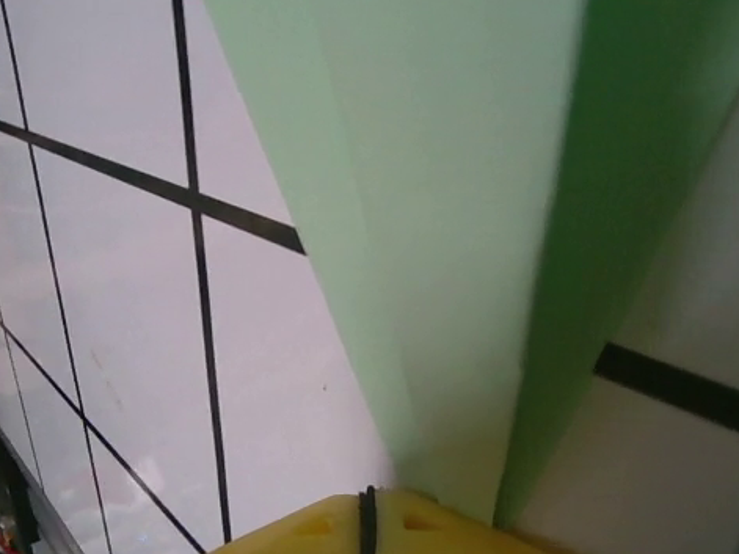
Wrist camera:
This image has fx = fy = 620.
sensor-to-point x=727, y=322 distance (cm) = 5.4
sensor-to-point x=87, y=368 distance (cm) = 19.9
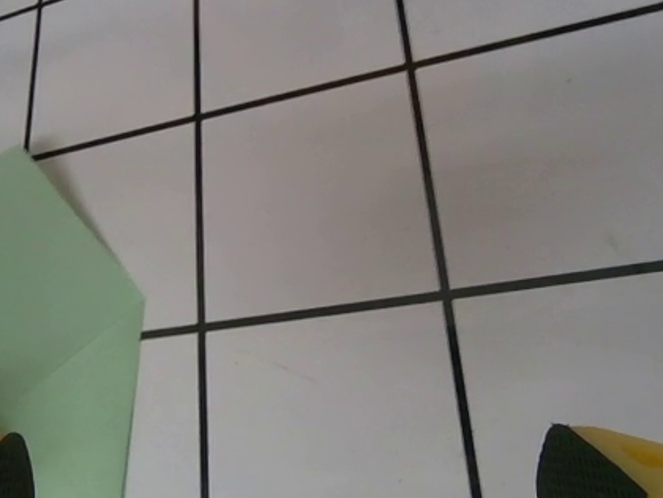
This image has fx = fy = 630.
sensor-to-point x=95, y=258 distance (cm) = 28.0
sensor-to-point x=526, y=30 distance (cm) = 26.0
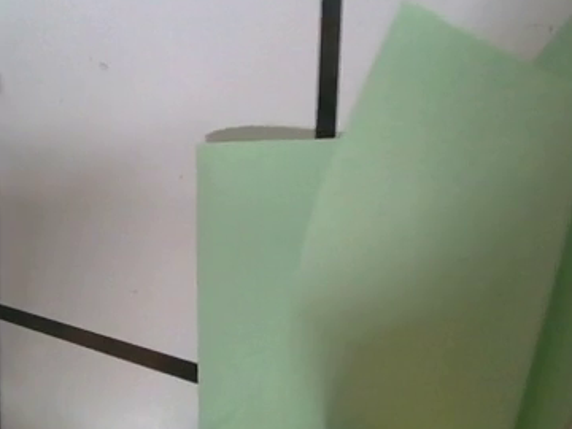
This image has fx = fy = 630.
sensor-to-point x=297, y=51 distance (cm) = 9.8
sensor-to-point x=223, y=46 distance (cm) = 10.8
